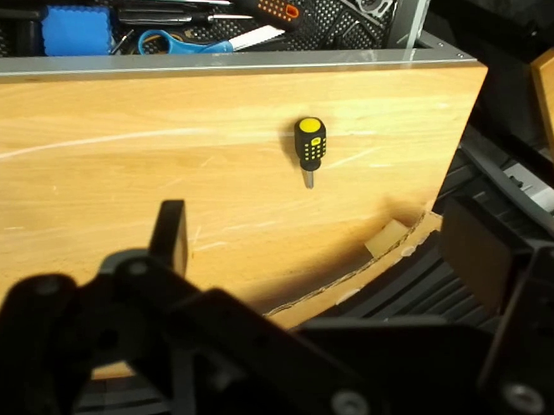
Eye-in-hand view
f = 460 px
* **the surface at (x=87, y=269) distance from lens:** 21.1 inches
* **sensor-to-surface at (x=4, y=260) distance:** 19.6 inches
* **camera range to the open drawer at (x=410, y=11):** 22.2 inches
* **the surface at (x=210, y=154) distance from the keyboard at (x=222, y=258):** Not found
